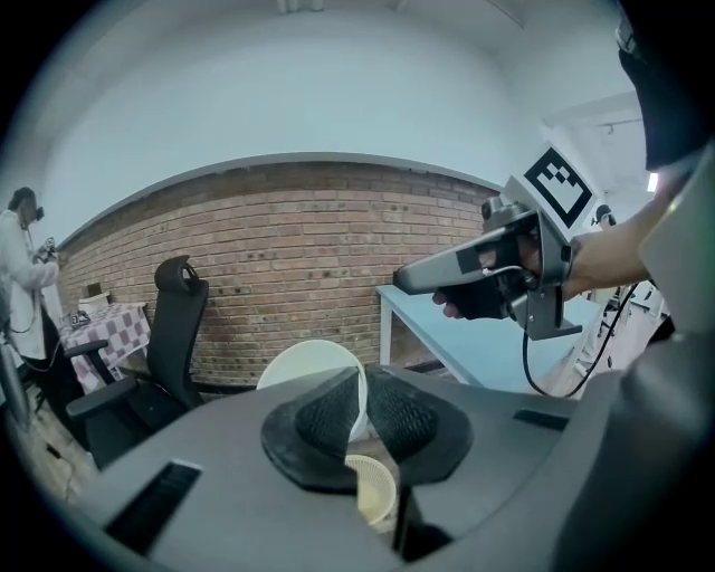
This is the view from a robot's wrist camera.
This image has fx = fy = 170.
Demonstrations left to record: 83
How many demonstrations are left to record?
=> 83 demonstrations
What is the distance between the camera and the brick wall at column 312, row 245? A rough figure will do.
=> 85 cm.
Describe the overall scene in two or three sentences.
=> This is a fisheye view of an indoor room, taken from a hand-held or wrist-mounted gripper whose dark jaws show at the bottom. An arm on the right holds another device, with a light blue table behind it. On the left, someone in a light top stands near a black chair and a table with a patterned cover.
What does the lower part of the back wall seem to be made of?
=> It seems to be made of brick.
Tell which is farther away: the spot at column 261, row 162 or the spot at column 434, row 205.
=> The spot at column 434, row 205.
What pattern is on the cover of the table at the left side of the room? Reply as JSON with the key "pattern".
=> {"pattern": "checkered"}
